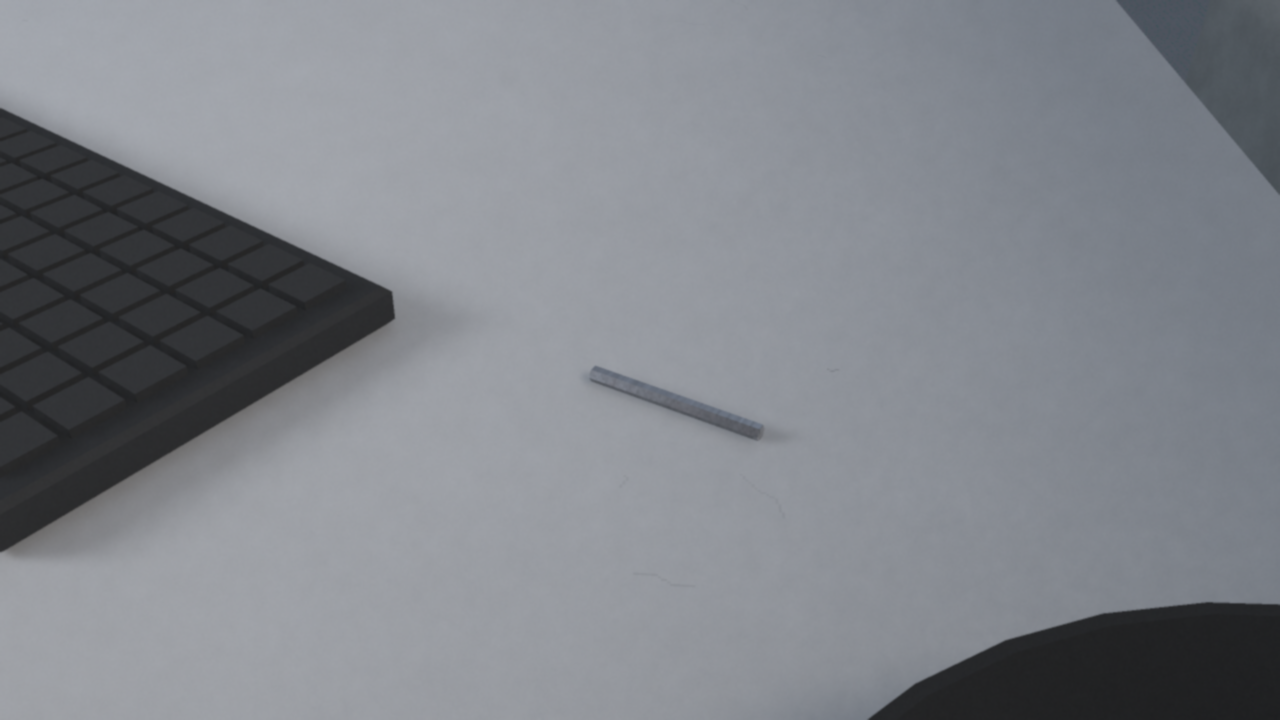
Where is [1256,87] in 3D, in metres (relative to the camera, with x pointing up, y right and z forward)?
(0.199, 0.451, 0.869)

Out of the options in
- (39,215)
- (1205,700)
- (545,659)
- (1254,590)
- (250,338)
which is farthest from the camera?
(39,215)

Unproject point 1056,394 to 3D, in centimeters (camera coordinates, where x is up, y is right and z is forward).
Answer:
(-1.0, 12.3, 35.0)

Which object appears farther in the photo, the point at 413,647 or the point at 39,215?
the point at 39,215

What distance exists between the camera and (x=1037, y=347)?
1.215ft

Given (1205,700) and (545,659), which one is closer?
(1205,700)

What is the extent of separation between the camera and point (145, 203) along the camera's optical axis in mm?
395

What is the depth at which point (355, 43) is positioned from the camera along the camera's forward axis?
565 millimetres

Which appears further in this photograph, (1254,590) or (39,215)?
(39,215)

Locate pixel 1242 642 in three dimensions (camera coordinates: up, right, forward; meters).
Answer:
(-0.052, 0.112, 0.220)

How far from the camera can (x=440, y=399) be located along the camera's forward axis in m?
0.340

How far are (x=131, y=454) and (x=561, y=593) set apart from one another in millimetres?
119

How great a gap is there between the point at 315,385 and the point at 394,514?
0.062 metres

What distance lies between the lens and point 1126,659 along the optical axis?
218 millimetres

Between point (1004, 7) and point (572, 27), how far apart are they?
23.3 cm

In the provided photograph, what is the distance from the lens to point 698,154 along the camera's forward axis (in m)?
0.476

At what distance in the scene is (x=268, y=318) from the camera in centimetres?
34.1

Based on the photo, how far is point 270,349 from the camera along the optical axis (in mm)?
334

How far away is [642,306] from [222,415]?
0.436 feet

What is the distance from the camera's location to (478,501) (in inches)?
12.03

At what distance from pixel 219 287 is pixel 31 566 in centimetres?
10.2

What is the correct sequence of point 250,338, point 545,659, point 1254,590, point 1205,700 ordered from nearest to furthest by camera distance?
point 1205,700, point 545,659, point 1254,590, point 250,338
